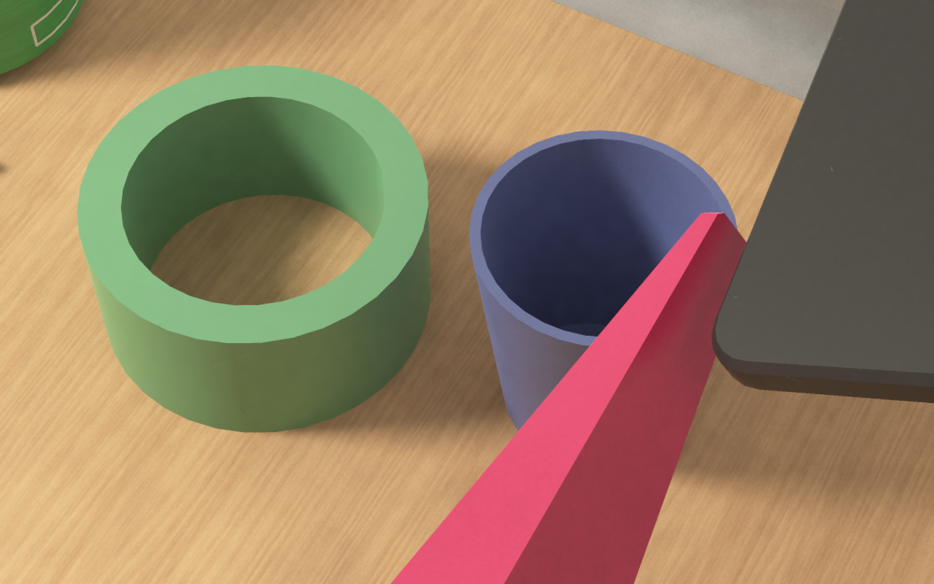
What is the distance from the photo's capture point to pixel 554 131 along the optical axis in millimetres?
608

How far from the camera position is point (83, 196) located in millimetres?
531

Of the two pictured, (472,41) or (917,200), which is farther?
(472,41)

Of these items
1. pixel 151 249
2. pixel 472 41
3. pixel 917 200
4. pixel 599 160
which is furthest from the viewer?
pixel 472 41

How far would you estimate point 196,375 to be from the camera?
0.520 metres

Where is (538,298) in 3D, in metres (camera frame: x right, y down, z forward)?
(0.021, 0.002, 0.544)

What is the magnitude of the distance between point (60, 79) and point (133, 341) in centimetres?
13.4

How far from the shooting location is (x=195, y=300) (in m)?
0.510

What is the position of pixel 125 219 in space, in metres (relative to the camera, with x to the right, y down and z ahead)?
(-0.099, -0.021, 0.536)

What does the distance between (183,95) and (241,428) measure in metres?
0.102

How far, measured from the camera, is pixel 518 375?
0.503 meters

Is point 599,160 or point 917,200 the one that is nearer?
point 917,200

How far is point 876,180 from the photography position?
0.310 metres

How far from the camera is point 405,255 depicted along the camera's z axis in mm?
519

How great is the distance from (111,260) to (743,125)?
0.217 m

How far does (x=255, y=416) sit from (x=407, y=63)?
0.151 meters

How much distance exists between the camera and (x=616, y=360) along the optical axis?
0.310 metres

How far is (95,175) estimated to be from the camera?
53.5 cm

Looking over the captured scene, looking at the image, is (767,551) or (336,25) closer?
(767,551)

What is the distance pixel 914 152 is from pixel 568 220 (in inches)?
8.73

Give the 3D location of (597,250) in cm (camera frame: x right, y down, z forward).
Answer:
(3.8, -1.2, 53.6)

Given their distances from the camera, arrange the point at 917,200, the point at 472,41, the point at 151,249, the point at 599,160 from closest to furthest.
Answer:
1. the point at 917,200
2. the point at 599,160
3. the point at 151,249
4. the point at 472,41

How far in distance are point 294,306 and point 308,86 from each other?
0.080 meters
